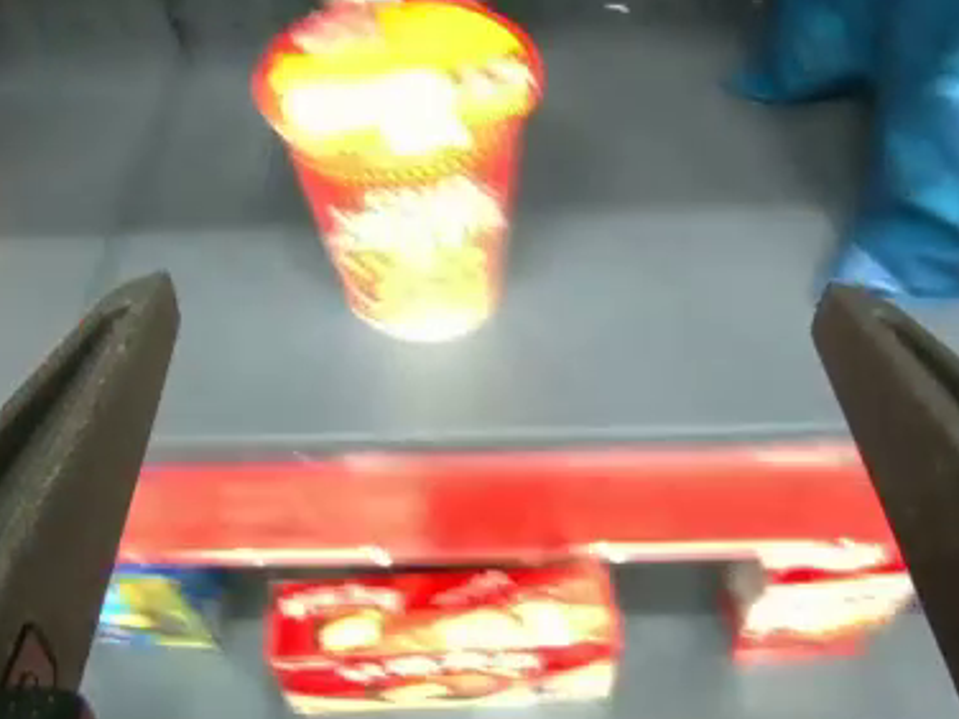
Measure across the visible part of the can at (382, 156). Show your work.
True span ≈ 12.4 cm
Endpoints: (352, 310), (414, 0)
Apparent span = √((414 − 352)² + (310 − 0)²) = 316 px
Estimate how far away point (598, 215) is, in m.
0.40
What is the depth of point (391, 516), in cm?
32.0
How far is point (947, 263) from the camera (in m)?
0.33
